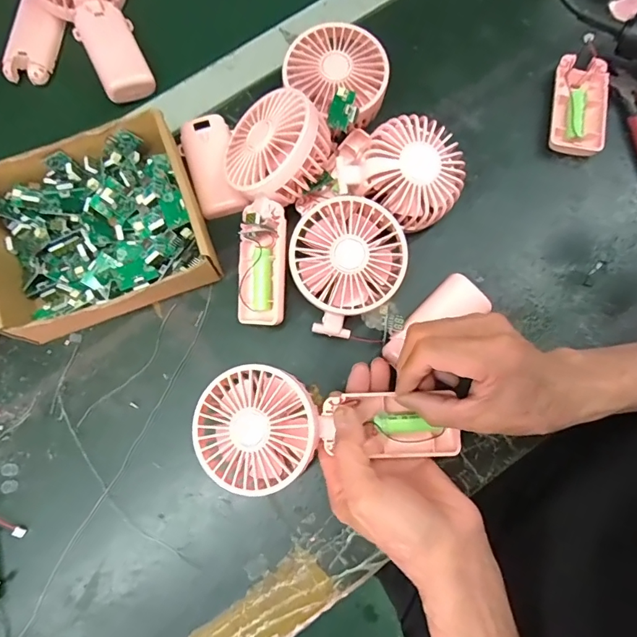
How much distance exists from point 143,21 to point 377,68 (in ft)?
2.098

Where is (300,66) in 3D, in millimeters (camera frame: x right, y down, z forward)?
(-16, -213, 389)

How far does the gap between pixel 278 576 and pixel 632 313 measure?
1.161ft

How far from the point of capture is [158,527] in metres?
0.339

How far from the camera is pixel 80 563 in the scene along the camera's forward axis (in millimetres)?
331

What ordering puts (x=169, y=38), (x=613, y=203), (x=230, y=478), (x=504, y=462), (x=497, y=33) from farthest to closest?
1. (x=169, y=38)
2. (x=497, y=33)
3. (x=613, y=203)
4. (x=504, y=462)
5. (x=230, y=478)

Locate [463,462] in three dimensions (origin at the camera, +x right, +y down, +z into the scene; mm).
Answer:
(113, 113, 349)

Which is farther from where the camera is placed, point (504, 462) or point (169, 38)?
point (169, 38)

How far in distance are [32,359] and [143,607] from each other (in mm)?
213

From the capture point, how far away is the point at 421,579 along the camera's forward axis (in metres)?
0.259

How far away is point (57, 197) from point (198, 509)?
0.279 metres

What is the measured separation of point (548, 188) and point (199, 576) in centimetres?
43.0

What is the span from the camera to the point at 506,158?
409mm

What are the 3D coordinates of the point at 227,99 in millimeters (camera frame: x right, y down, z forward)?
(-84, -203, 425)

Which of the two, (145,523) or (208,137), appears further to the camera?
(208,137)

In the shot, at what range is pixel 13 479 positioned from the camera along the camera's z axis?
13.54 inches

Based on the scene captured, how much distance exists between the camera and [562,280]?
0.386 meters

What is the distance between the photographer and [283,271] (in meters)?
0.351

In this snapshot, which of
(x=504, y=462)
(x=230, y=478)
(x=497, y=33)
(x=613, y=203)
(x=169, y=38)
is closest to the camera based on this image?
(x=230, y=478)

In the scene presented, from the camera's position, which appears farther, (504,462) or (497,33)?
(497,33)

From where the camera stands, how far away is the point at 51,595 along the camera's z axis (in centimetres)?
32.6

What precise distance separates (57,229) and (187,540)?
27.2 centimetres

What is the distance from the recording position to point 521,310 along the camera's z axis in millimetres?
381
